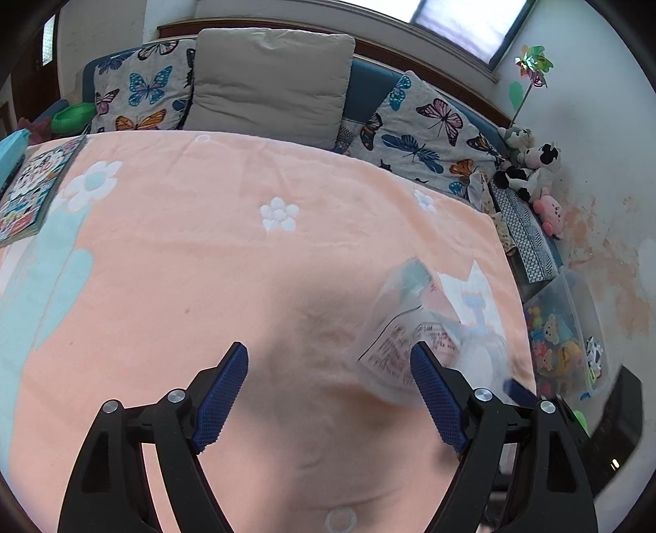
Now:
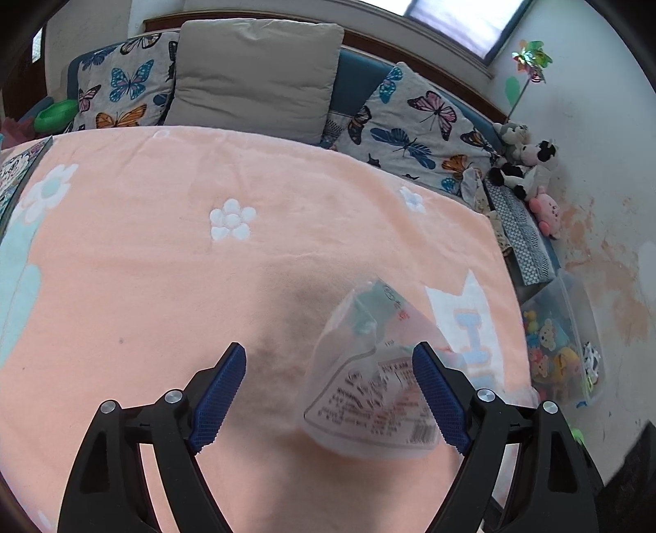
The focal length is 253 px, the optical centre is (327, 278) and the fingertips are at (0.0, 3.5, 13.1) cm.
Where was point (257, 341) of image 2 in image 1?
[307, 308]
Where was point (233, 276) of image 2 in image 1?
[285, 259]
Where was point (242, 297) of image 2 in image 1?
[294, 275]
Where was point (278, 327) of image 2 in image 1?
[324, 298]
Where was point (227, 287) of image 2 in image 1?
[281, 267]
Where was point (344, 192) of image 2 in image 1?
[368, 193]
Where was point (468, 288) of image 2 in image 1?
[473, 275]
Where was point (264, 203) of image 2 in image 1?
[305, 202]
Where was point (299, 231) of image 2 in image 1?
[335, 224]
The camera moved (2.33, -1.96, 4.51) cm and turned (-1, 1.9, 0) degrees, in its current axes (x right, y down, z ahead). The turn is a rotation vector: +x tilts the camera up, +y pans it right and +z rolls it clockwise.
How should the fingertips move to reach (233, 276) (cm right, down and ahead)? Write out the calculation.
In image 1: (285, 259)
Lens distortion: too large to triangulate
Estimated depth ≈ 17.1 cm
Right of the camera ≈ -6.6 cm
Down from the camera ≈ -0.1 cm
From the fingertips = (right, down, depth) − fingertips = (-6.6, -0.1, 17.1) − (0.0, 3.5, 13.1) = (-6.6, -3.6, 4.0) cm
Between the fingers? no
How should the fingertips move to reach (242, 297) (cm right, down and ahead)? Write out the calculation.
In image 1: (294, 275)
Lens distortion: too large to triangulate
Estimated depth ≈ 16.6 cm
Right of the camera ≈ -5.8 cm
Down from the camera ≈ 1.3 cm
From the fingertips = (right, down, depth) − fingertips = (-5.8, 1.3, 16.6) − (0.0, 3.5, 13.1) = (-5.8, -2.2, 3.5) cm
Between the fingers? no
